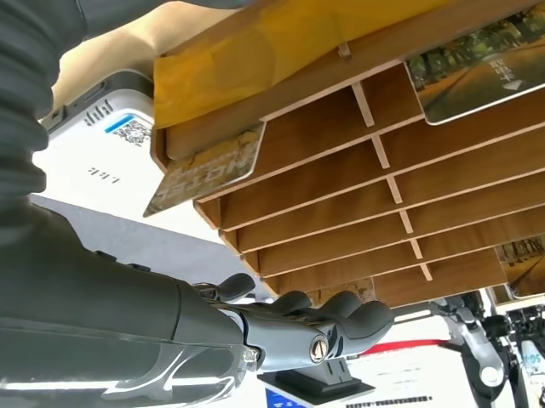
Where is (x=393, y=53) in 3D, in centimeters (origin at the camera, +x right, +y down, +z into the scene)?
(4.7, -5.8, 13.9)

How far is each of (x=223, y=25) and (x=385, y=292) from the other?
196 mm

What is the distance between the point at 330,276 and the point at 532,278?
117 millimetres

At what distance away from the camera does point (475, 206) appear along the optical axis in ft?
0.641

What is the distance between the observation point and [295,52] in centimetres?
16.0

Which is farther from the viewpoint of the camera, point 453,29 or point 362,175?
point 362,175

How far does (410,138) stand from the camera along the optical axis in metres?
0.175

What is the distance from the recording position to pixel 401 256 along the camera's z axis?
0.229 meters

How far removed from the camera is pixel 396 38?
0.141m

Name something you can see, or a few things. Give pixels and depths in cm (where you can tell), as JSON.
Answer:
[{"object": "rack", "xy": [411, 162], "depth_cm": 17.1}, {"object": "reader", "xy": [100, 156]}]

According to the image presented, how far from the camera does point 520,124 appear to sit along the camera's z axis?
152mm

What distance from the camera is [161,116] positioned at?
18.3cm

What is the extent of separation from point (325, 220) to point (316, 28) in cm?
9.9

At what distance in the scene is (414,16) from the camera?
0.141 metres

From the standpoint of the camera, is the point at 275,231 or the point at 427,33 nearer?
the point at 427,33

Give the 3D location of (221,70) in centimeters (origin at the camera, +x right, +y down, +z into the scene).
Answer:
(-2.4, -6.4, 17.7)

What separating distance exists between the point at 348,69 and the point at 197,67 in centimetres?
7.9
